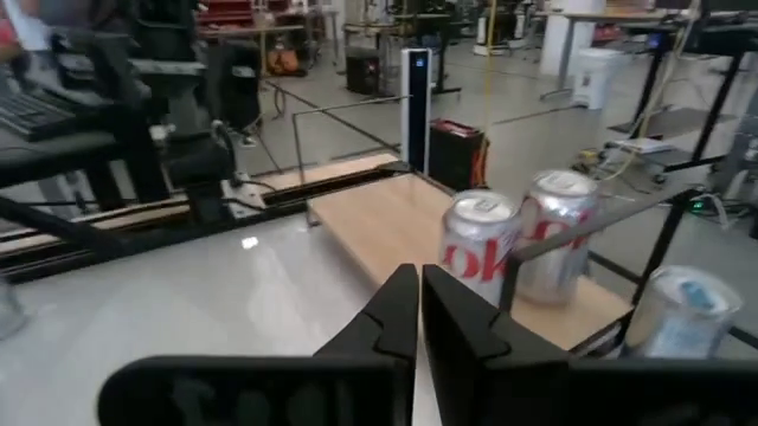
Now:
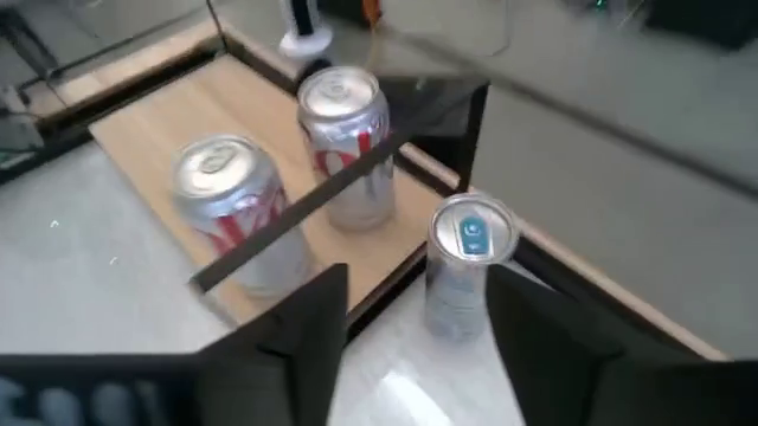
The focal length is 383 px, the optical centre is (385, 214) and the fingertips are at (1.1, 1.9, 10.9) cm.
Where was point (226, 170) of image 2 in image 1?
[494, 211]
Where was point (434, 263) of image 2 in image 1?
[649, 323]
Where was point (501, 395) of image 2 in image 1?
out of view
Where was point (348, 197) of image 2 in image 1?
[539, 271]
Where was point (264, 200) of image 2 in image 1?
[513, 240]
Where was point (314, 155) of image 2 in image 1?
[535, 225]
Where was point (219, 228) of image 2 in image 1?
[481, 248]
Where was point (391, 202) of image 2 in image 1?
[572, 291]
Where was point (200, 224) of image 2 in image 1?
[463, 242]
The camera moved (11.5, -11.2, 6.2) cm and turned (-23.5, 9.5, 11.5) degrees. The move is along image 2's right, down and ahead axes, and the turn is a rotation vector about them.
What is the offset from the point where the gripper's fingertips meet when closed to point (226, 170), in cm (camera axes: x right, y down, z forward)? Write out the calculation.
Same point in image 1: (494, 211)
Lens distortion: small
Corrected for the turn = (494, 211) rotated by (23.5, -9.5, -11.5) degrees = (415, 30)
Shift in x = 415 - 226 = 189 px
Pixels from centre = 415 - 385 = 30 px
Depth = (focal length · move right - pixels from centre · move ahead) / shift = (383 · 11.5 - 30 · 6.2) / 189 = (4404.5 - 186) / 189 = 4218.5 / 189 = 22.3 cm
Right of the camera = (x - centre x) · depth / focal length = (226 - 385) · 22.3 / 383 = -9.3 cm
Down from the camera = (y - centre y) · depth / focal length = (170 - 214) · 22.3 / 383 = -2.6 cm
Offset = (right, down, depth) - fingertips = (-9.3, -2.6, 22.3) - (1.1, 1.9, 10.9) = (-10.4, -4.5, 11.4) cm
If I closed now, would that point be between the fingertips? no
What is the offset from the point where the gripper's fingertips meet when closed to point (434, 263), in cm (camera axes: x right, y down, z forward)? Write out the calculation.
Same point in image 1: (649, 323)
Lens distortion: small
Corrected for the turn = (649, 323) rotated by (23.5, -9.5, -11.5) degrees = (563, 117)
Shift in y = 117 - 263 = -146 px
Pixels from centre = 117 - 214 = -97 px
Depth = (focal length · move down - pixels from centre · move ahead) / shift = (383 · (-11.2) - (-97) · 6.2) / (-146) = (-4289.6 - (-601.4)) / (-146) = -3688.2 / (-146) = 25.3 cm
Right of the camera = (x - centre x) · depth / focal length = (434 - 385) · 25.3 / 383 = 3.2 cm
Down from the camera = (y - centre y) · depth / focal length = (263 - 214) · 25.3 / 383 = 3.2 cm
Offset = (right, down, depth) - fingertips = (3.2, 3.2, 25.3) - (1.1, 1.9, 10.9) = (2.1, 1.3, 14.4) cm
If I closed now, would that point be between the fingertips? no
